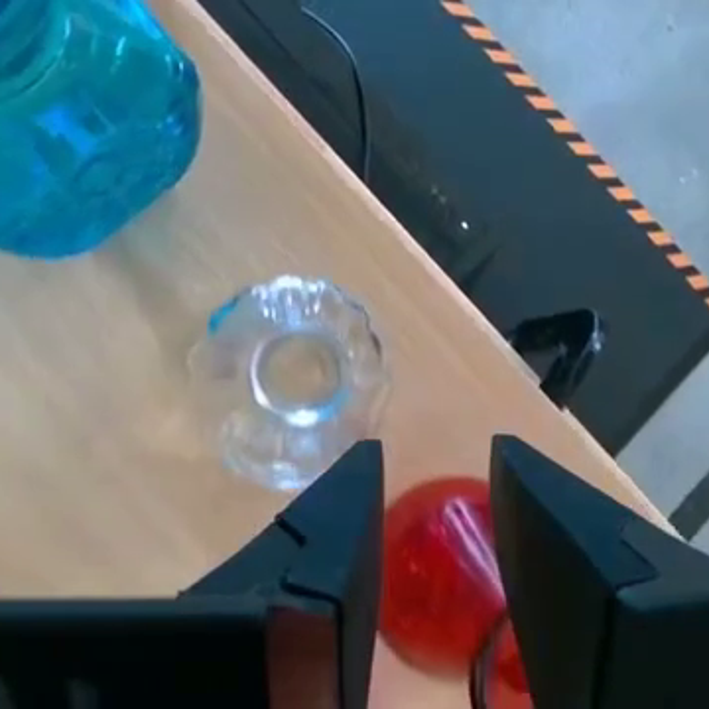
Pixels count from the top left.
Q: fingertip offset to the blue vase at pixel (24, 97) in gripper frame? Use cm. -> 8.9 cm to the left / 6.0 cm up / 5.5 cm forward
